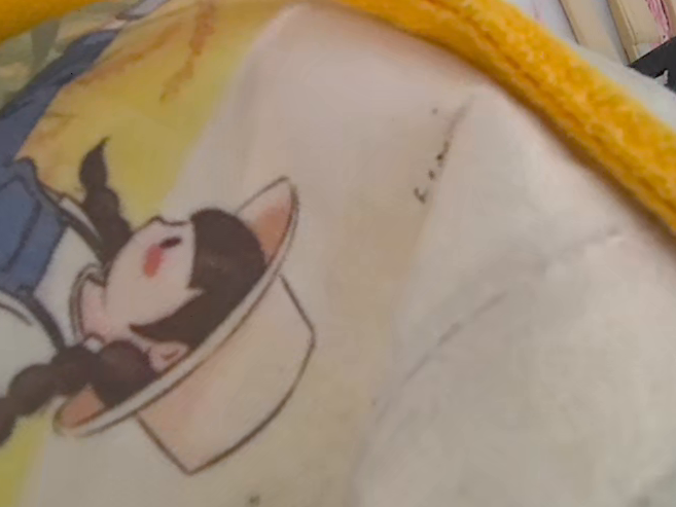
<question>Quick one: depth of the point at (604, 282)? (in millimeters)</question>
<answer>It's 84 millimeters away.</answer>
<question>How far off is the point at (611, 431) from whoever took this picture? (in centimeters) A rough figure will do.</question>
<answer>The camera is 8 centimeters from the point at (611, 431).</answer>
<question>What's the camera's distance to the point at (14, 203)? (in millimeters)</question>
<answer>I'd estimate 145 millimeters.</answer>
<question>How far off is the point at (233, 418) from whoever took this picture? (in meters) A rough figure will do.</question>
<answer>The point at (233, 418) sits about 0.12 meters away.</answer>
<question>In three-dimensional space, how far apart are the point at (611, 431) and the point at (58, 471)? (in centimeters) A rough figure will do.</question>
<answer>About 9 centimeters.</answer>
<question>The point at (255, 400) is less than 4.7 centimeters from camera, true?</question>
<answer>Nope.</answer>
